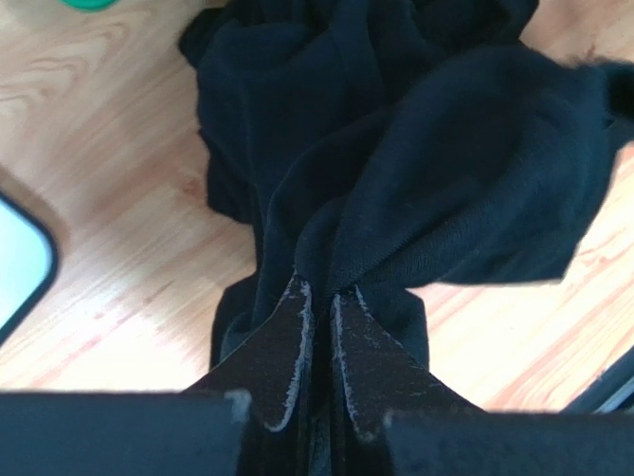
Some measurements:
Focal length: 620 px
### From where the camera stands, is point (111,300) or point (614,302) closer?
point (111,300)

### farther from camera: point (136,62) or point (625,183)?
point (625,183)

### Any idea how far point (614,302) is from point (625,183), in cm?
8.9 cm

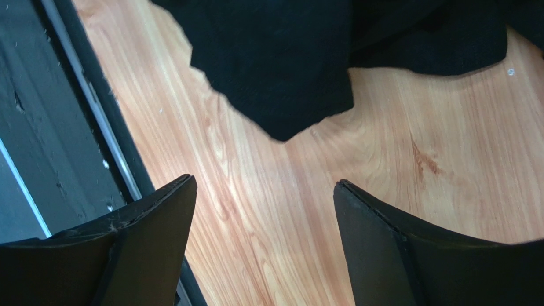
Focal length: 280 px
### From where the camera stands, is point (432,252) or point (60,230) closer?
point (432,252)

### farther from camera: point (99,25) or point (27,181)?
point (27,181)

### Any idea how far point (60,230) is from point (36,119), in cm?
11.6 cm

